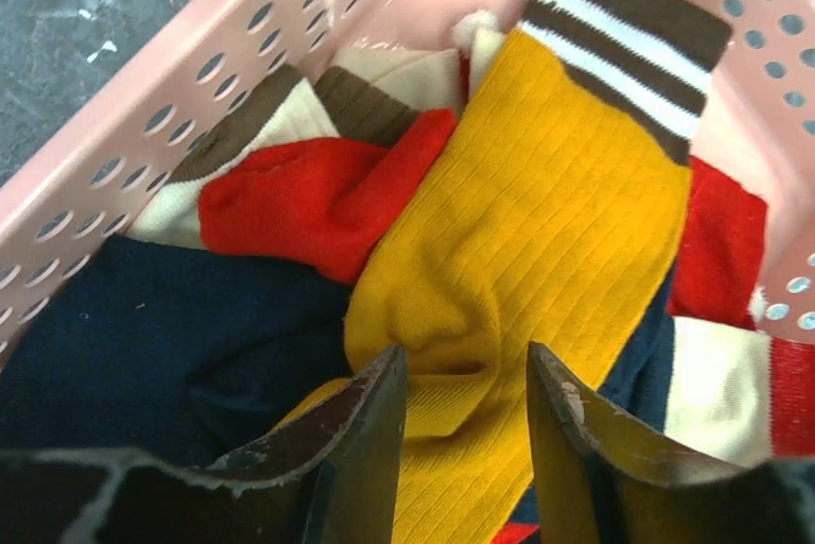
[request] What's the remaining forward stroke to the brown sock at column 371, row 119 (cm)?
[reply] 5.9 cm
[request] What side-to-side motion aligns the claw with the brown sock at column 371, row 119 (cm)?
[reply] 2.8 cm to the left
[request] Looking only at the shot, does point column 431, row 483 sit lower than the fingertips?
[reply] yes
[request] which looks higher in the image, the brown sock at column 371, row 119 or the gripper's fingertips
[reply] the brown sock at column 371, row 119
